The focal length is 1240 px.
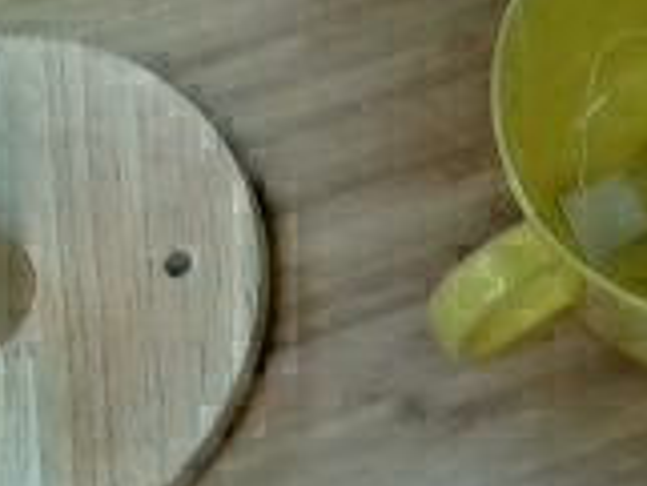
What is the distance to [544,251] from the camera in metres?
0.257

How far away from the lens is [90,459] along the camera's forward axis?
0.313 metres

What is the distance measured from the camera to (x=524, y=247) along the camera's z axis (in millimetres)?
257

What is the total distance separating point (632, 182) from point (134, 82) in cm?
13.5

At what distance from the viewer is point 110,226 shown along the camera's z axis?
0.329 m

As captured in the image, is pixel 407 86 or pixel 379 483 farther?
pixel 407 86

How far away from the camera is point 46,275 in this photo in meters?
0.328

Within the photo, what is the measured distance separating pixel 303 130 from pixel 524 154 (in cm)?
9.2

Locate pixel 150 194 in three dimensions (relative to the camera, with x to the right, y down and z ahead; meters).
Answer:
(-0.044, -0.013, 0.330)

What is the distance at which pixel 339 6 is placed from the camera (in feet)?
1.193

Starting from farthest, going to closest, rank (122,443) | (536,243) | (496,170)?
(496,170)
(122,443)
(536,243)

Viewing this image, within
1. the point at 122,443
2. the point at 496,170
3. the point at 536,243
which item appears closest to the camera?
the point at 536,243

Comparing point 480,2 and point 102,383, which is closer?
point 102,383

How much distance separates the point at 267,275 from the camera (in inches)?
12.89

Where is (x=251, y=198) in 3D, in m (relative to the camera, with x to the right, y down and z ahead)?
(-0.018, -0.012, 0.328)

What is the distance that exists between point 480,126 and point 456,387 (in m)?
0.074

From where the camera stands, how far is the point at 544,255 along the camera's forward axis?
0.845 ft

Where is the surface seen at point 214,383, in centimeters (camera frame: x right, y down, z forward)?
(-2.6, 3.4, 31.3)

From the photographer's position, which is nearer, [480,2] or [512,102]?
[512,102]

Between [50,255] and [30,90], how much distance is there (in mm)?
47

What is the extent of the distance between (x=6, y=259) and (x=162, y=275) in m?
0.036

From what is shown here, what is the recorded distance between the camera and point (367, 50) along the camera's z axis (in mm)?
357
